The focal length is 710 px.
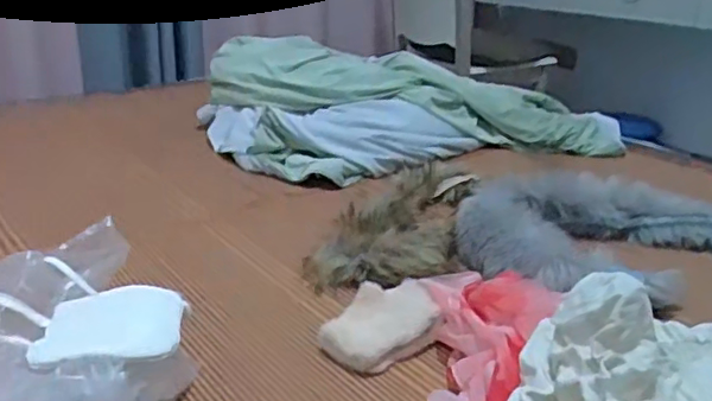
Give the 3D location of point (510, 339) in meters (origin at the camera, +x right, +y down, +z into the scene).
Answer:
(0.153, 0.138, 0.706)

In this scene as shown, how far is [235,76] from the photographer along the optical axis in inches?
58.74

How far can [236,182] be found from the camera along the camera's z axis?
49.87 inches

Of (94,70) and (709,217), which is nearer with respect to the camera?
(709,217)

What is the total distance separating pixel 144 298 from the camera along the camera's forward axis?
65.5 cm

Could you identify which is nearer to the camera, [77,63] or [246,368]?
[246,368]

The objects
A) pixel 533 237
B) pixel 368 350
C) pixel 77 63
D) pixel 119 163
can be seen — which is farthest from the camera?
pixel 77 63

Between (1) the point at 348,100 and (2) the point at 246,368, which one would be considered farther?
(1) the point at 348,100

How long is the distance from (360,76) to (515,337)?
859 mm

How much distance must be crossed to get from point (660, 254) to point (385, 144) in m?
0.50

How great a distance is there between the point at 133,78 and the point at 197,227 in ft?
4.39

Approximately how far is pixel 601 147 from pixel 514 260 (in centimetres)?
70.3

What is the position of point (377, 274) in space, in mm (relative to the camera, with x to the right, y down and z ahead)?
(27, 91, 873)

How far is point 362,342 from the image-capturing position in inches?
28.30

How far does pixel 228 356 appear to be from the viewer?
74.7 centimetres

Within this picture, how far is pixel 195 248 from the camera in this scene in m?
1.03

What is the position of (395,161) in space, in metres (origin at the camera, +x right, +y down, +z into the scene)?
(0.071, -0.069, 1.267)

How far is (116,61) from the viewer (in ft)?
7.38

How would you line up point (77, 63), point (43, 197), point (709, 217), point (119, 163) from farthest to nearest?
point (77, 63)
point (119, 163)
point (43, 197)
point (709, 217)

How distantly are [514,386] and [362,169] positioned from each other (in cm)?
70.0

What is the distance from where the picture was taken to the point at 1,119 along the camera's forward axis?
1.53m

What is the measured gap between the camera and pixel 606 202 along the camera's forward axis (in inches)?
42.17

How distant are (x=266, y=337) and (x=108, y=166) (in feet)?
2.15
